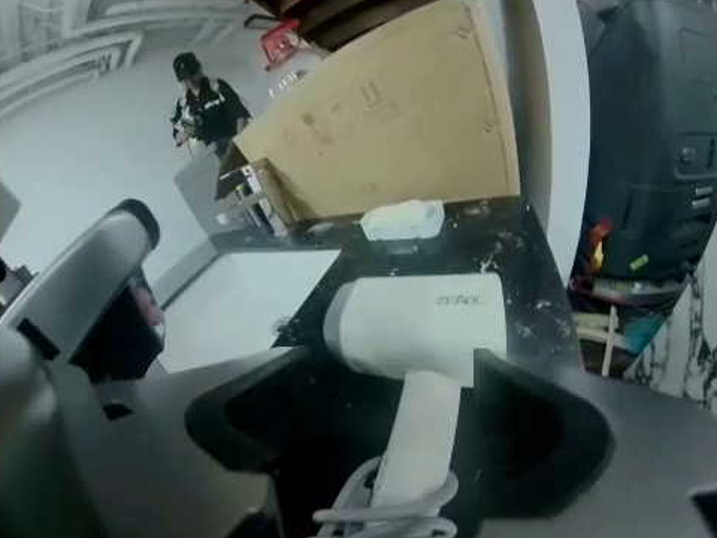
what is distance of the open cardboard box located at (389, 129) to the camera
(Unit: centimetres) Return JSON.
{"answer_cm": 32.2}
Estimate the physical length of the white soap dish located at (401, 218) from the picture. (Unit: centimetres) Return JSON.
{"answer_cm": 13.0}
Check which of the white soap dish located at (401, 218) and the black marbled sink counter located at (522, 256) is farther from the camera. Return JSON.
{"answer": "white soap dish"}
